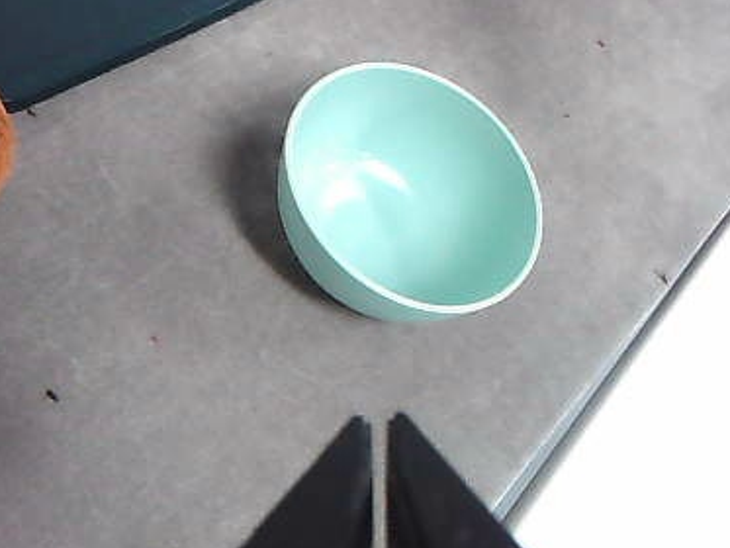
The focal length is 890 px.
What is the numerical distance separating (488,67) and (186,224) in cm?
21.4

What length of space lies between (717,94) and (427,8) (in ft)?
0.710

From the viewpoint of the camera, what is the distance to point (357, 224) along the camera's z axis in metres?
0.420

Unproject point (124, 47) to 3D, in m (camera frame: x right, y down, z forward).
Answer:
(-0.109, -0.103, 0.400)

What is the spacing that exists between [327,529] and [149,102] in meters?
0.339

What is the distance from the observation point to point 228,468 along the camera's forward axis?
1.140 ft

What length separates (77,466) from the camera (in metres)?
0.326

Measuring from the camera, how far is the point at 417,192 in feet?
1.437

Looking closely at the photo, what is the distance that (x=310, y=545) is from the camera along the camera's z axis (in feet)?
0.291

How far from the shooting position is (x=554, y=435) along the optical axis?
1.382 feet

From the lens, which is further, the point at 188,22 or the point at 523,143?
the point at 523,143

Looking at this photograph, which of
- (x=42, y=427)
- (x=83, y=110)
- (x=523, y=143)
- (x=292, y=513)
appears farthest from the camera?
(x=523, y=143)

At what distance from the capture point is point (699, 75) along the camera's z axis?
584mm

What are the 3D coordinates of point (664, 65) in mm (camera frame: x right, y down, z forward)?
(196, -136, 573)

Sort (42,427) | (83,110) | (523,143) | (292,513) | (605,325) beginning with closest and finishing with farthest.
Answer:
(292,513) < (42,427) < (83,110) < (605,325) < (523,143)

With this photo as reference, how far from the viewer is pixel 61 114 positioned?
1.245 feet

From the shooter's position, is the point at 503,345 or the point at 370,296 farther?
the point at 503,345

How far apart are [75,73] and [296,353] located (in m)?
0.155

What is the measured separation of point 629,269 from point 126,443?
281 mm

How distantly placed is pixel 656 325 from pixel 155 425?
0.272m

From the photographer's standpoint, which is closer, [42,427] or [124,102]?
[42,427]

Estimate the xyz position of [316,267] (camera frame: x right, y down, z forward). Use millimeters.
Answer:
(-20, -3, 371)

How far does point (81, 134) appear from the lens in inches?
14.94
